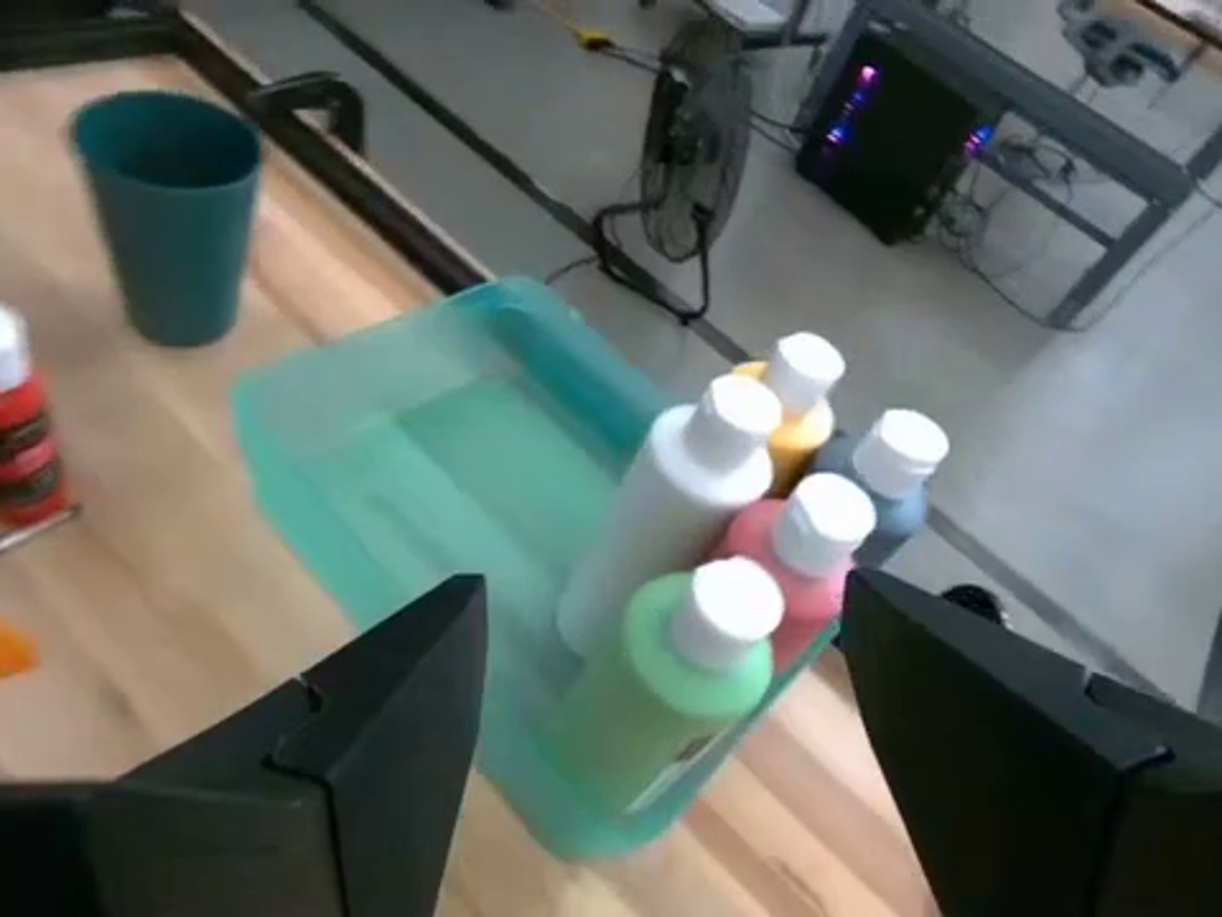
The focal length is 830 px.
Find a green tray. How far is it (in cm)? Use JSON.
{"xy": [441, 434], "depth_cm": 45.7}
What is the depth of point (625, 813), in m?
0.295
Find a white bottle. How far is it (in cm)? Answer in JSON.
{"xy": [701, 469], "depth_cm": 30.0}
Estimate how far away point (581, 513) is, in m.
0.452
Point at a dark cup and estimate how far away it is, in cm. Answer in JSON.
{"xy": [169, 151], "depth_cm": 40.9}
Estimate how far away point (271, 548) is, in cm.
38.0
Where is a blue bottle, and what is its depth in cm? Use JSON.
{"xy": [887, 459], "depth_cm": 30.7}
